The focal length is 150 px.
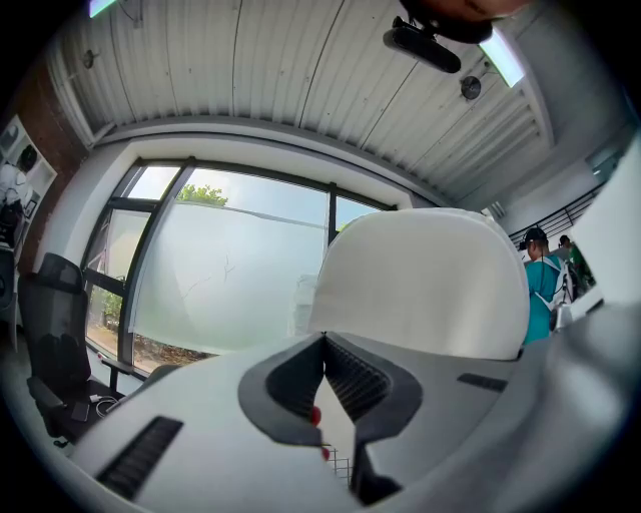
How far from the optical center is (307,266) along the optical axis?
1.261 meters

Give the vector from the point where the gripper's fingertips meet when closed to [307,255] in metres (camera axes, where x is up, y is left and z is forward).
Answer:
(0.068, 0.126, 1.180)

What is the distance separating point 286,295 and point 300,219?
2.280 feet

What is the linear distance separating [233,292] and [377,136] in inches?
76.93

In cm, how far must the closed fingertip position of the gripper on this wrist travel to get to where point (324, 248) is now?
125.1

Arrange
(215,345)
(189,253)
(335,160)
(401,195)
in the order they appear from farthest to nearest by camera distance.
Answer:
1. (401,195)
2. (335,160)
3. (189,253)
4. (215,345)

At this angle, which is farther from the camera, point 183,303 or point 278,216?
point 278,216

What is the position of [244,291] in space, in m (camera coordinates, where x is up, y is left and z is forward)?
(-0.250, 0.574, 1.045)

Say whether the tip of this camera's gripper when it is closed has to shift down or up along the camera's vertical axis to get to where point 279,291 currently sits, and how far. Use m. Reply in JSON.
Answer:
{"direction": "down", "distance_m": 0.205}

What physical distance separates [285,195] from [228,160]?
74.8 cm

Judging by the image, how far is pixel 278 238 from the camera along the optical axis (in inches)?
49.45

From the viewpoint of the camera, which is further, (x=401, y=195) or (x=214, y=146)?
(x=401, y=195)

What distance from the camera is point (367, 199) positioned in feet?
5.688

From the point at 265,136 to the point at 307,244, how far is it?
3.664 ft

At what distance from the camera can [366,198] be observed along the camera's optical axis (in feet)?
5.686

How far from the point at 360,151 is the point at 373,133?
0.231 meters

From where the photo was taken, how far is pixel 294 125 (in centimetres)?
121.0

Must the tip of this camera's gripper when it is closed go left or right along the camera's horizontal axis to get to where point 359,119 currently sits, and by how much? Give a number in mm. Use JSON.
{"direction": "right", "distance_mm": 346}

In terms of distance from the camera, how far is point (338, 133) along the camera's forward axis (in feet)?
4.196

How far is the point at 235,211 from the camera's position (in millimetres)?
1209

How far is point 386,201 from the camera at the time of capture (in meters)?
1.773

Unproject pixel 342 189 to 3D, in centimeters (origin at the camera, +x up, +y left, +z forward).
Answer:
(78.0, -23.3, 163.8)

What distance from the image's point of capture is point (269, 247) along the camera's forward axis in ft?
3.963

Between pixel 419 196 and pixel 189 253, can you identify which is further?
pixel 419 196

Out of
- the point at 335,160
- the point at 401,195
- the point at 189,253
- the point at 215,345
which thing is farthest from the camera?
the point at 401,195

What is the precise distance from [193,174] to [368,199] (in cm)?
199.0

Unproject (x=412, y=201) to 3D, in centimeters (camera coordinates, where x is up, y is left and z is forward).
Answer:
(66.7, -107.8, 158.5)
